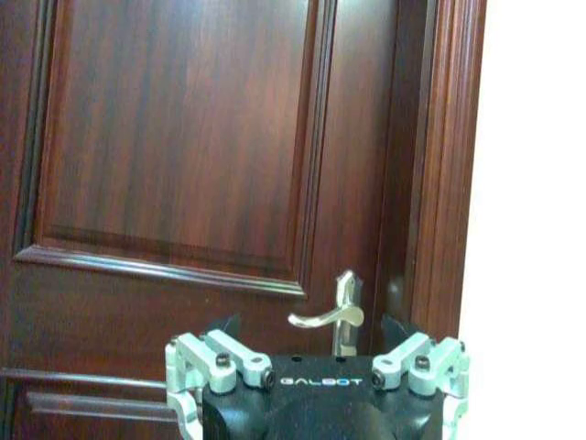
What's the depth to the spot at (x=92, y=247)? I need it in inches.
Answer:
18.1in.
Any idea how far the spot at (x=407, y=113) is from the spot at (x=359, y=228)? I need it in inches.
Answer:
6.3in.
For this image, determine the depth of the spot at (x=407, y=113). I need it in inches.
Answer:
18.0in.
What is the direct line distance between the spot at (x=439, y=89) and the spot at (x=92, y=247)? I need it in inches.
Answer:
21.6in.
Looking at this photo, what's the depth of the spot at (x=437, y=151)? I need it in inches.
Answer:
16.3in.
